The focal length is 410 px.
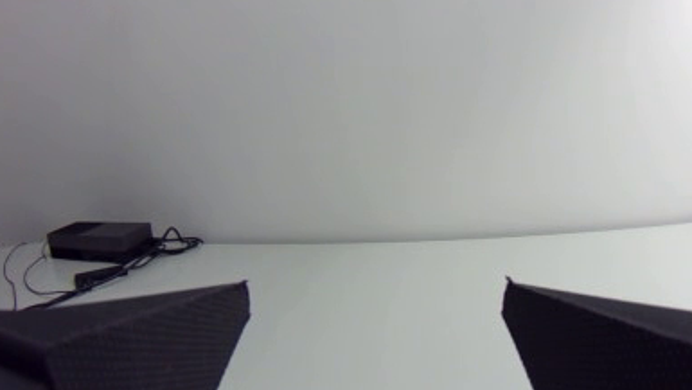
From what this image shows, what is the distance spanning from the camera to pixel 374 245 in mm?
776

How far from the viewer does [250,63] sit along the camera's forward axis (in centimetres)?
75.4

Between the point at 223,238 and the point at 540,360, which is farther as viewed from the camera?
the point at 223,238

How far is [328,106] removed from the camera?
0.761 metres

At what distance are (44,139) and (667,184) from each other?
1529 mm

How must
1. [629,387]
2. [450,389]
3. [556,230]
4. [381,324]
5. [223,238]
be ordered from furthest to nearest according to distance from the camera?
[223,238] > [556,230] > [381,324] > [450,389] > [629,387]

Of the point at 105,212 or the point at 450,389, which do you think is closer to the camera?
the point at 450,389

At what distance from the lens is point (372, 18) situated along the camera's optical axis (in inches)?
28.05

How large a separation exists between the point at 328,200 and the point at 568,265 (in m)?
0.465

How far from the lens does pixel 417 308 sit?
0.515 m

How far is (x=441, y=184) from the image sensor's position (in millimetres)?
775

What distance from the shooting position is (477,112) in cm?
73.5

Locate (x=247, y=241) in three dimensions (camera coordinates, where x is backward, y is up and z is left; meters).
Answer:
(-0.846, -0.099, 0.210)

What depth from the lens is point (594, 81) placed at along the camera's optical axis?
27.28 inches

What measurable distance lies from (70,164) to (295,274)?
0.664 metres

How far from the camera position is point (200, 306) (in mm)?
84

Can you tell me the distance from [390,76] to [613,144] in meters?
0.490

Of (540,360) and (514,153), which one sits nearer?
(540,360)

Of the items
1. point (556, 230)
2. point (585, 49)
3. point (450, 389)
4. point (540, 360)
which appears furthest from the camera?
point (556, 230)

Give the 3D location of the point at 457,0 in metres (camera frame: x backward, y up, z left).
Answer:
(-0.687, 0.366, -0.206)

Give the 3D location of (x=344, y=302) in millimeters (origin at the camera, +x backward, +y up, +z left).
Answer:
(-549, -148, 3)

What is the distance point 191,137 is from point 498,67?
0.630 metres

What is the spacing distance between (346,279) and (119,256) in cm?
45.5
